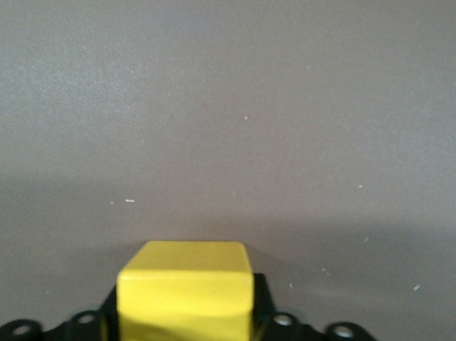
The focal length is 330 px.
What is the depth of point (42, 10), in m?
0.17
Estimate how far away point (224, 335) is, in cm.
11.9
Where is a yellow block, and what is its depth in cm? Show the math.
Location: (185, 293)
Endpoints: (117, 307), (252, 307)
Apparent span = 252 - 117 = 135 px
Actual span ≈ 4.9 cm
Depth = focal length * actual span / apparent span = 330 * 4.9 / 135 = 12.0 cm
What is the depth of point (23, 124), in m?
0.17
